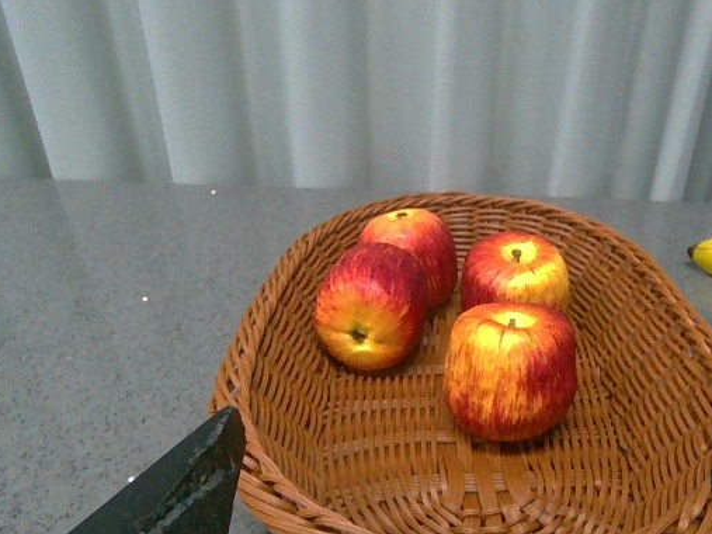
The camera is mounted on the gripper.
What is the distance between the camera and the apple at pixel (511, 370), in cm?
It's 25.6 cm away.
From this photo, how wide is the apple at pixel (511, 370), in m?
Close to 0.064 m.
